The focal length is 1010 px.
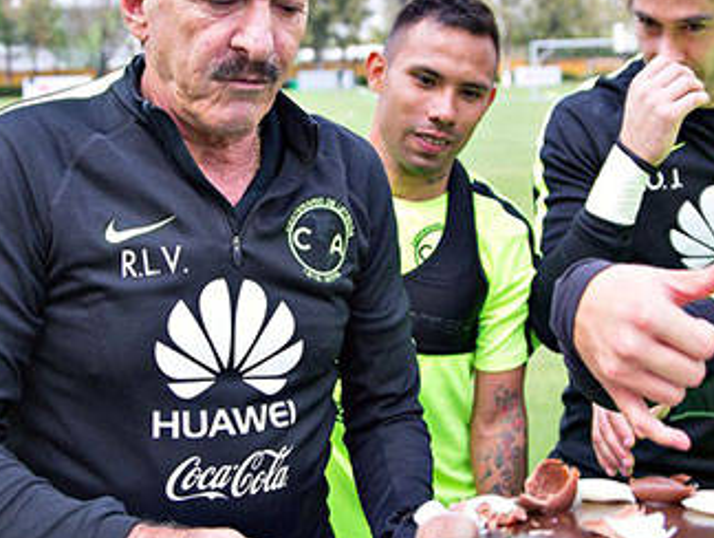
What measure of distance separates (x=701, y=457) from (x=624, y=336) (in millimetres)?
1608

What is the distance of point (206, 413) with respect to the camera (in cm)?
204

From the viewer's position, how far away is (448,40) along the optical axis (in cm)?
320

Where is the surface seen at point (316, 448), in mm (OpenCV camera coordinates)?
(-91, 392, 2239)

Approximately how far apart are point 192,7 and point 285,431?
2.98 feet

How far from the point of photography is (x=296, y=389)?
217cm

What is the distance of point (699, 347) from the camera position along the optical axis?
1.63m

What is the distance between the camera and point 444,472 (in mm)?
3188

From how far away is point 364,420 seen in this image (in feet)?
7.92

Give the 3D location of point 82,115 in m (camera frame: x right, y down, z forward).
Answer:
(-0.57, -0.32, 2.07)

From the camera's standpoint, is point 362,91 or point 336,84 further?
point 336,84

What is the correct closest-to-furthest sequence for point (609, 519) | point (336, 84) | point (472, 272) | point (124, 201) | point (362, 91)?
1. point (609, 519)
2. point (124, 201)
3. point (472, 272)
4. point (362, 91)
5. point (336, 84)

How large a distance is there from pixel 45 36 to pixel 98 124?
69.7 meters

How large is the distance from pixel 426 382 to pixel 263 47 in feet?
4.59

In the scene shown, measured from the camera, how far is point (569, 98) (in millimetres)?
3362

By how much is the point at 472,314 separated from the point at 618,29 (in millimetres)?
1990

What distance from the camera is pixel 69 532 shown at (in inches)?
68.1

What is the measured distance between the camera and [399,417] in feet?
7.91

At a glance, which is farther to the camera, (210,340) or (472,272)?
(472,272)

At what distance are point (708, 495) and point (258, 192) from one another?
3.47 ft

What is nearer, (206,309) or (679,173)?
(206,309)

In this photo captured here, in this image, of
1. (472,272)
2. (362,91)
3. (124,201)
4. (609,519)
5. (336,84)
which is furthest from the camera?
(336,84)

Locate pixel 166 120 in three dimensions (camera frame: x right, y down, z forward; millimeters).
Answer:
(-398, -311, 2087)
